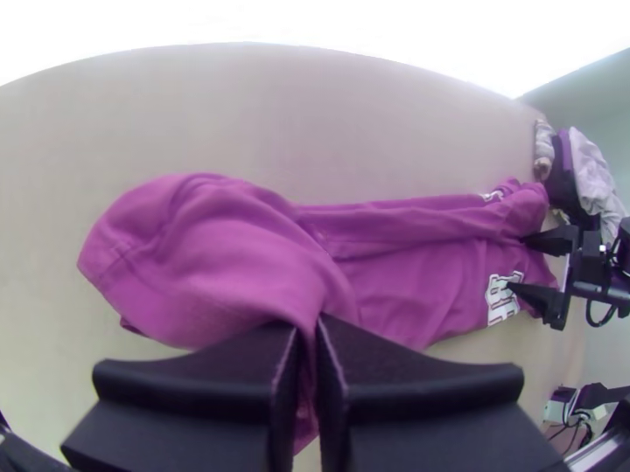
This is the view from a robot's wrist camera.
Query: If I'm looking through this camera, how far away is pixel (x=494, y=91) (centimeters)? Roughly is fine.
Result: 46
Query: When you look at this picture and think about how far things are from the camera, which would you say is nearer, pixel (x=506, y=137) or pixel (x=336, y=250)?
Result: pixel (x=336, y=250)
Query: Between pixel (x=494, y=91) and pixel (x=298, y=212), how far is it (centimeters)? Roughly is fine.
Result: 49
